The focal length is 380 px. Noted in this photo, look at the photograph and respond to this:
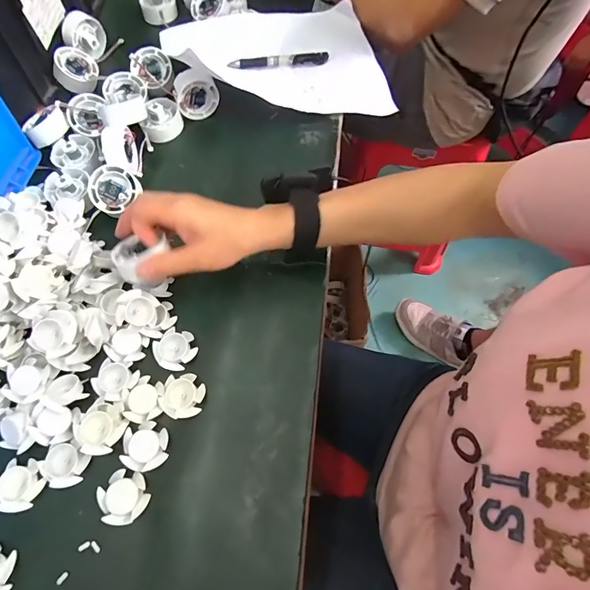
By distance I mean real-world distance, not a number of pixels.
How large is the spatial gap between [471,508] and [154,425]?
24.7 cm

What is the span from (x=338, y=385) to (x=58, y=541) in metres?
0.39

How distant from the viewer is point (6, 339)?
0.32m

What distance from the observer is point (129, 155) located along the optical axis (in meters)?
0.45

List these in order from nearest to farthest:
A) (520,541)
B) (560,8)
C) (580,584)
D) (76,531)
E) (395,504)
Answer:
1. (580,584)
2. (520,541)
3. (76,531)
4. (395,504)
5. (560,8)

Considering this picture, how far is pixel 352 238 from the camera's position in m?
0.37

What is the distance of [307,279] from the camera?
1.319 ft

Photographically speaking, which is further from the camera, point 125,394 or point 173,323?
point 173,323

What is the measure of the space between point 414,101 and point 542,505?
30.24 inches

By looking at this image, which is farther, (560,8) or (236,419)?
(560,8)

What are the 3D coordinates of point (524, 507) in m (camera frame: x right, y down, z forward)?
(0.115, 0.109, 0.198)

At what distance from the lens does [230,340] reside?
371 millimetres

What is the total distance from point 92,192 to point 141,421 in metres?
0.26

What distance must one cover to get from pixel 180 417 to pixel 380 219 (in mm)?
256

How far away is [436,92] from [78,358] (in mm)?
772

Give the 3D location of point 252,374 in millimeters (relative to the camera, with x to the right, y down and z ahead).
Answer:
(-42, 77, 352)

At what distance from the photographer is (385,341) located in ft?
3.69

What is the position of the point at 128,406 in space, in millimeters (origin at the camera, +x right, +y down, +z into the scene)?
(-154, 103, 327)

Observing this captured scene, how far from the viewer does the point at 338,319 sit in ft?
3.69

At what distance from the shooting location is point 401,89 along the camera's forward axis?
0.76m

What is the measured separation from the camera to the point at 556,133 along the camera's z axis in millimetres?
1643

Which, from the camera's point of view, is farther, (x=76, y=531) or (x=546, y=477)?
(x=76, y=531)

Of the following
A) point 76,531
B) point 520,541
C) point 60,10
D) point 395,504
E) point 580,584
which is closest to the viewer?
point 580,584
